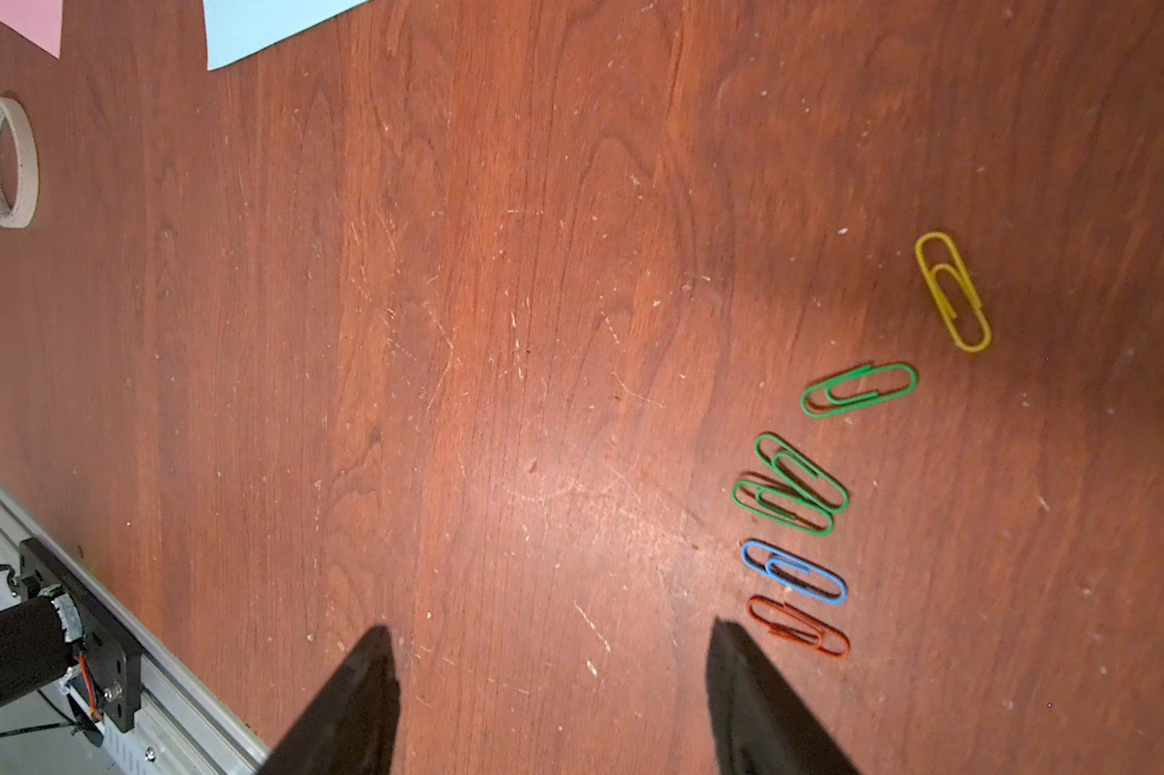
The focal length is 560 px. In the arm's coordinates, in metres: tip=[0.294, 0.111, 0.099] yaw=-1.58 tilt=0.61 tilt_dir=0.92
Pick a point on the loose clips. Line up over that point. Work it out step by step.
Loose clips: pixel (795, 497)
Spot straight below the gripper: (705, 484)
Error right in the image ~ 0.026 m
Error up in the image ~ 0.002 m
Image right, in the arm's axes = (cos(yaw), sin(yaw)) = (cos(-1.58), sin(-1.58)) = (-0.009, -1.000)
Image up, in the arm's axes = (-sin(yaw), cos(yaw)) = (1.000, -0.009)
Move = error right * image right + error up * image up = 0.026 * (-0.009, -1.000) + 0.002 * (1.000, -0.009) = (0.002, -0.026) m
New position = tip + move = (0.294, 0.111) + (0.002, -0.026) = (0.296, 0.085) m
Length of the move = sqrt(0.002**2 + (-0.026)**2) = 0.026 m
Lined up to begin with (within 0.02 m)? 0.026 >= 0.02, so no
